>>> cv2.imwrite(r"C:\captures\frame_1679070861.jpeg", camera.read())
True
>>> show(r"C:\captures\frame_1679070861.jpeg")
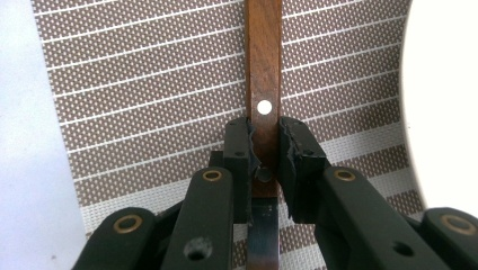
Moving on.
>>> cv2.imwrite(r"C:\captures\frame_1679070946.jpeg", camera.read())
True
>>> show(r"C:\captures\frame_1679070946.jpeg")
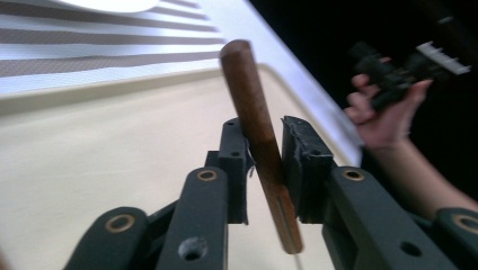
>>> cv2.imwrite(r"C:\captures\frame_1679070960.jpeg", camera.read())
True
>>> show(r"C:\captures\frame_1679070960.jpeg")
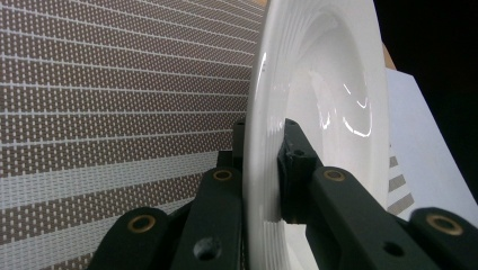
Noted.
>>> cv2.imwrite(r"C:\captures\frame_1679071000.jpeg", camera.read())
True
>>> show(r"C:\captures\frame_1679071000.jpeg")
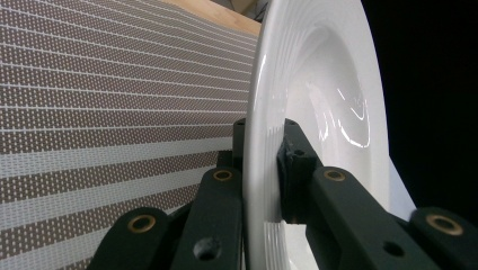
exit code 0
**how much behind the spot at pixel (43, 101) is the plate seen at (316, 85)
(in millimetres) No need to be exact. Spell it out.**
Forty-one millimetres

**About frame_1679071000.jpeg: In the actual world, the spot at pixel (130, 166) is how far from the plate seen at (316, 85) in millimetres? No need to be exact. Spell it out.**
One hundred thirty-seven millimetres

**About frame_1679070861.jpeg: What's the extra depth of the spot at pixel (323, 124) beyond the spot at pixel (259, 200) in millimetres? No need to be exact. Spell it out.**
Twenty-two millimetres

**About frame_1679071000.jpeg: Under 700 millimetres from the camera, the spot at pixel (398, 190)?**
Yep

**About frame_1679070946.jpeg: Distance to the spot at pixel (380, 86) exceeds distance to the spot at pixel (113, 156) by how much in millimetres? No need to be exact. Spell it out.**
Two hundred sixty-four millimetres

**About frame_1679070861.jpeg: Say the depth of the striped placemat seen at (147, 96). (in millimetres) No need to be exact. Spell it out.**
One hundred fourteen millimetres

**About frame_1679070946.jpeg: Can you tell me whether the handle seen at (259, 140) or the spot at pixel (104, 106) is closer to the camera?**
The handle seen at (259, 140)

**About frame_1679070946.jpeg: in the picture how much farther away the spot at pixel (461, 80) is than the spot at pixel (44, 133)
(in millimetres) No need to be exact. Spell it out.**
Eight hundred thirty-four millimetres

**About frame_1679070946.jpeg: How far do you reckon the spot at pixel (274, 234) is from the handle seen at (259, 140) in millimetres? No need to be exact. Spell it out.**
One hundred nineteen millimetres

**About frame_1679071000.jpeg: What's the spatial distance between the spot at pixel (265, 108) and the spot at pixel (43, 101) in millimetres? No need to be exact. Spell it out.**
One hundred thirty-one millimetres

